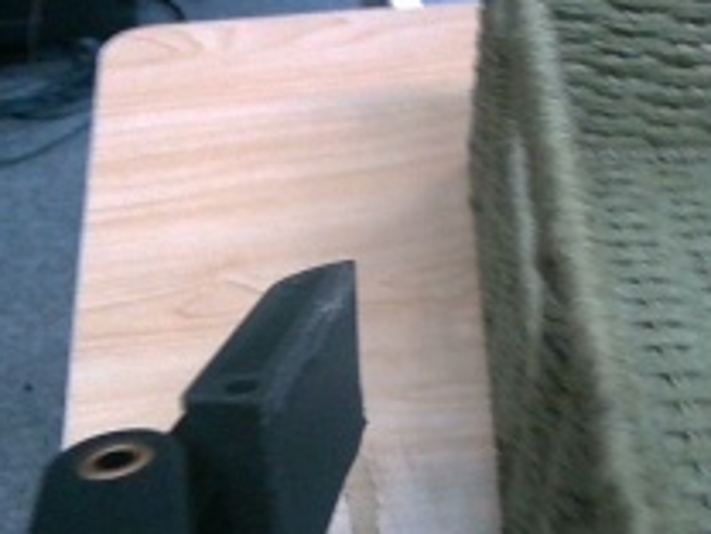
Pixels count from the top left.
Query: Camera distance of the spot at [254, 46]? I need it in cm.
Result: About 38 cm.
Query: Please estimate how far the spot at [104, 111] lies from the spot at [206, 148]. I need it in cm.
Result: About 6 cm.
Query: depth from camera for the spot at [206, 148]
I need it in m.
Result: About 0.33 m.
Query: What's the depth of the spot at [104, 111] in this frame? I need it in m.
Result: About 0.35 m.
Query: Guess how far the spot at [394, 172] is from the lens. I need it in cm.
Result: About 31 cm.
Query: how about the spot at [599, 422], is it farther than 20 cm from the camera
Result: No.
